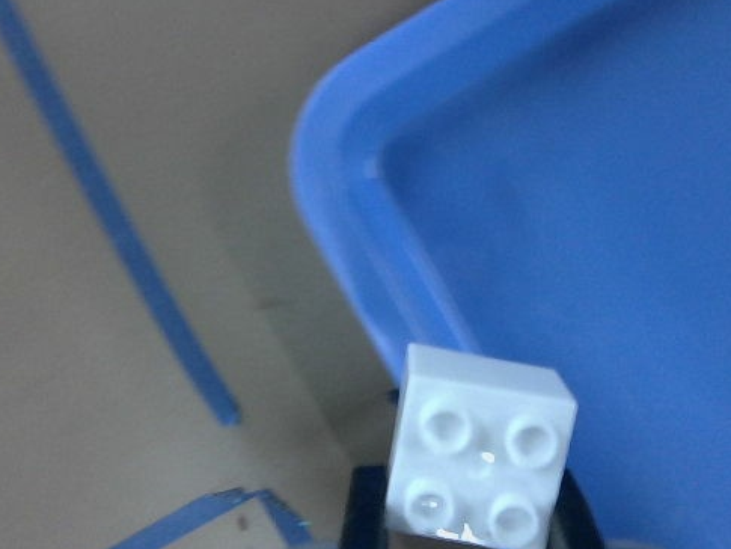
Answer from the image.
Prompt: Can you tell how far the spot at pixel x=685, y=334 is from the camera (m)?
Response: 0.237

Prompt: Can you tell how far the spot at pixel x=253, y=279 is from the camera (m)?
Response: 0.247

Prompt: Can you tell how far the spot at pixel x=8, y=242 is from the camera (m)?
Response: 0.254

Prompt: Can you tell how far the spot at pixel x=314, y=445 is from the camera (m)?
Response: 0.257

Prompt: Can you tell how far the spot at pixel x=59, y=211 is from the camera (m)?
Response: 0.251

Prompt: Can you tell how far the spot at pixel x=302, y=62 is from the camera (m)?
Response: 0.232

